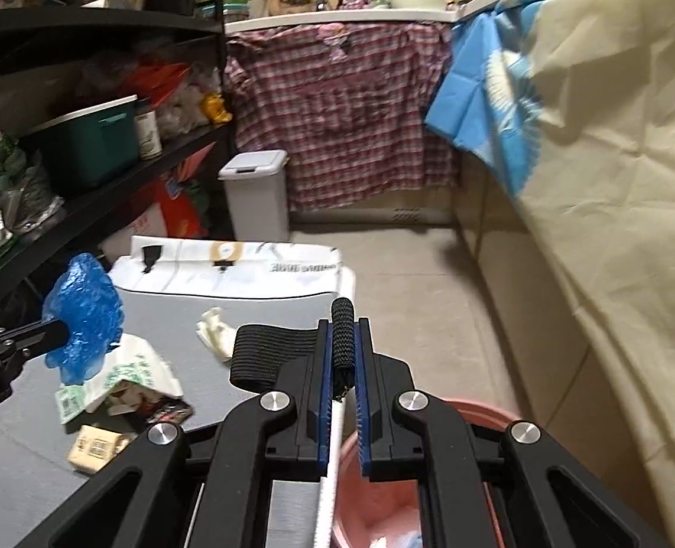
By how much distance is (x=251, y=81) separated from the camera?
1.110 meters

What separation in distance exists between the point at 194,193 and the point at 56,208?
653 millimetres

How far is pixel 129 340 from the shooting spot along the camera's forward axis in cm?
38.0

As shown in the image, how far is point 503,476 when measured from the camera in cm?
6.5

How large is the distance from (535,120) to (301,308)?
42.9 cm

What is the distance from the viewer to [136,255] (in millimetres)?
650

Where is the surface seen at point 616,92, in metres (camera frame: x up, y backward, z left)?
(0.175, -0.248, -0.282)

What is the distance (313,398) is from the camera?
3.40 inches

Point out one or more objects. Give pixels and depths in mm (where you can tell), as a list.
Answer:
- small cardboard box (97, 447): 286 mm
- black elastic strap (278, 352)
- pink bin (383, 524): 497 mm
- white crumpled tissue (218, 332): 450 mm

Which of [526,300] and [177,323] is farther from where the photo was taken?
[526,300]

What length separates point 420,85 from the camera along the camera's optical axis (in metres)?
1.033

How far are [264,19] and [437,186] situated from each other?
872 millimetres

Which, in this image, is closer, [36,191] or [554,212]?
[554,212]

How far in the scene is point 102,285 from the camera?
21.8 centimetres

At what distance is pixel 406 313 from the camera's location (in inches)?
39.00

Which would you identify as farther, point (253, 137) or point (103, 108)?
point (253, 137)

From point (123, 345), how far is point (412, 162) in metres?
1.092

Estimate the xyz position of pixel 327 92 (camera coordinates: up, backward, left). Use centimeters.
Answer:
(61.2, -111.9, 3.7)
